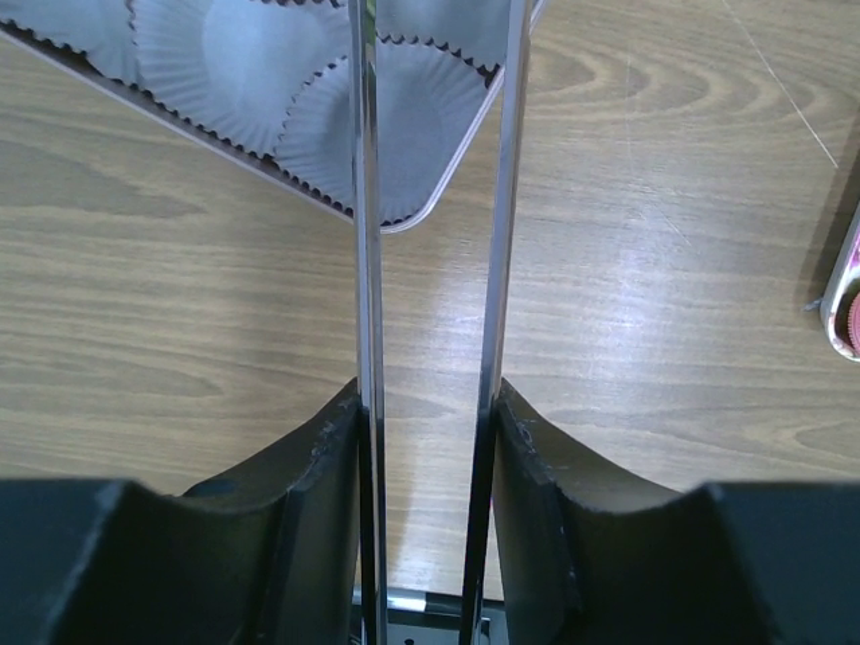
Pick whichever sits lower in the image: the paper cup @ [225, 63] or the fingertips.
The fingertips

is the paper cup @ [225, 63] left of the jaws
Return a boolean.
True

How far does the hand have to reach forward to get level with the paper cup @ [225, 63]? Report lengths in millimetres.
121

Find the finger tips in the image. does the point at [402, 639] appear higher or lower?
Lower

